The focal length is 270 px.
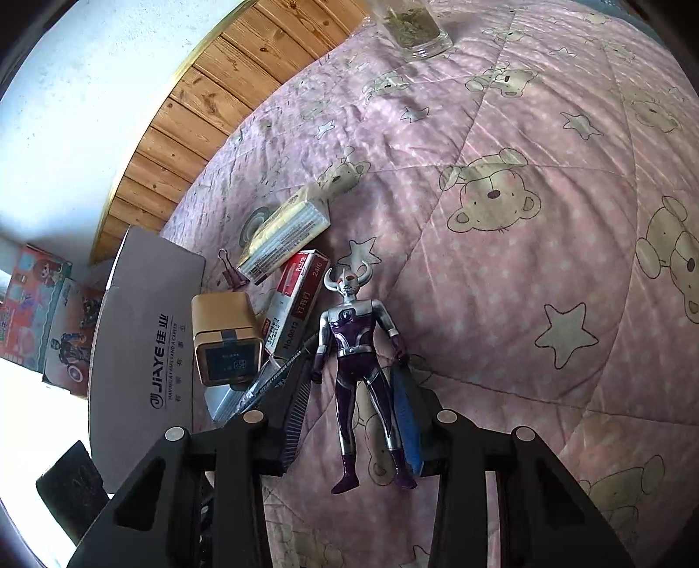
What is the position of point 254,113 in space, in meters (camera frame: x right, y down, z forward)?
(-0.212, -0.407, 0.469)

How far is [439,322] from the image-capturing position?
4.88 inches

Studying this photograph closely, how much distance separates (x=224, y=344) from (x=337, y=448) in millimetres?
93

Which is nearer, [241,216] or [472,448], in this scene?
[472,448]

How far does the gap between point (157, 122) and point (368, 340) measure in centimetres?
70.0

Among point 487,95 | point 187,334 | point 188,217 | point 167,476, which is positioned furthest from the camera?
point 188,217

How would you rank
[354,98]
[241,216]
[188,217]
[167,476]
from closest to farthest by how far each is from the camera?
[167,476]
[354,98]
[241,216]
[188,217]

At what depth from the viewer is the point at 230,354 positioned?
0.533 feet

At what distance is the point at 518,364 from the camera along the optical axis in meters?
0.10

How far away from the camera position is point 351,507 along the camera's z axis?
114mm

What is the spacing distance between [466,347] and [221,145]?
0.69 meters

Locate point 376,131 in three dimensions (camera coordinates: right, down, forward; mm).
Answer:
(23, -142, 199)

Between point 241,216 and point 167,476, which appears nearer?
point 167,476

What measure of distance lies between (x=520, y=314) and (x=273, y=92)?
62.4 cm

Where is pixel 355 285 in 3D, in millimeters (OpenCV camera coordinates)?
(3, -6, 139)

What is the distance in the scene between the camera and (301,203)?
16.2 cm

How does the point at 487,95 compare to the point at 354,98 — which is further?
the point at 354,98

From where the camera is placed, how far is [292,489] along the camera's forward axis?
14.0 cm

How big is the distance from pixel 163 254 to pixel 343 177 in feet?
0.79

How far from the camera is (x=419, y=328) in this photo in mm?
130

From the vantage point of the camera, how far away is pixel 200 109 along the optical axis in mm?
432

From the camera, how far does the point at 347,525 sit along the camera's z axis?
0.11 m

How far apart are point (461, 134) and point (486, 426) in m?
0.17
